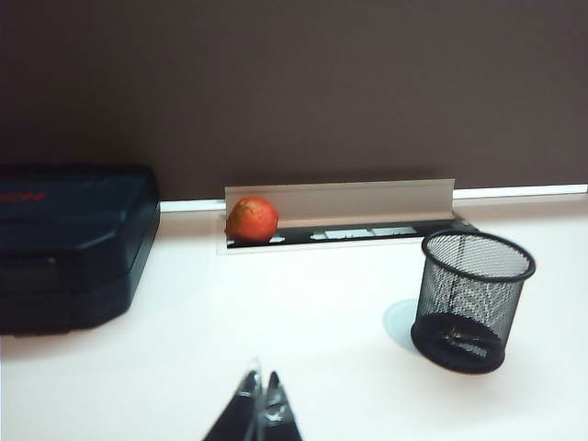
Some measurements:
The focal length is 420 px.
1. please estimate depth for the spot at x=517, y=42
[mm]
approx. 627 mm
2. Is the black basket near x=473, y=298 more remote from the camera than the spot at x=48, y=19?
no
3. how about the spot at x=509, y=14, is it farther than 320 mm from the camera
yes
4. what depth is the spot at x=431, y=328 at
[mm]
approx. 371 mm
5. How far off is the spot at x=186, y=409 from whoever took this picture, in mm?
approx. 316 mm
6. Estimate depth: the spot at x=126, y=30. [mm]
approx. 529 mm
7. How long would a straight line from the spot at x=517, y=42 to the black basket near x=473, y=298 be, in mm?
approx. 480 mm
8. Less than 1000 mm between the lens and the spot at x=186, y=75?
yes
